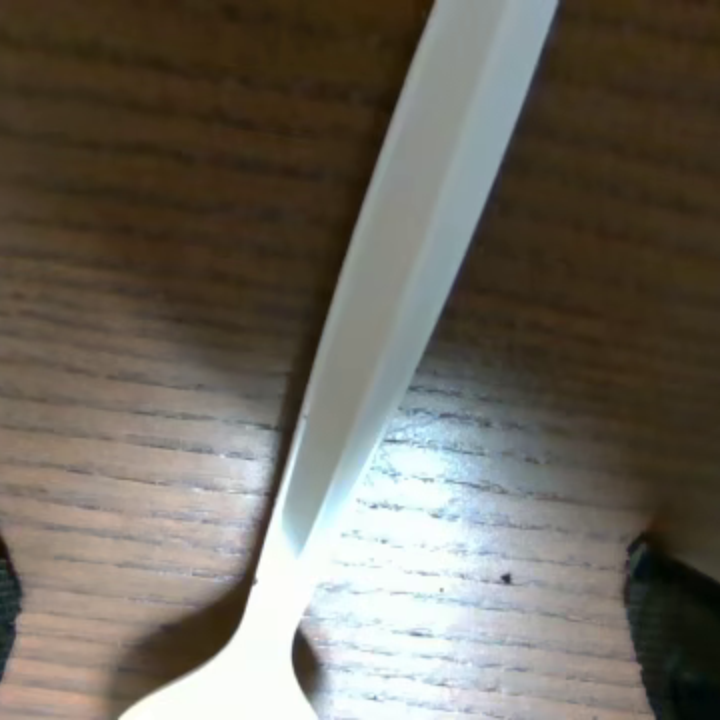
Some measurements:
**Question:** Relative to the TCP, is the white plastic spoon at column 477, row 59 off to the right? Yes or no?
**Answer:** yes

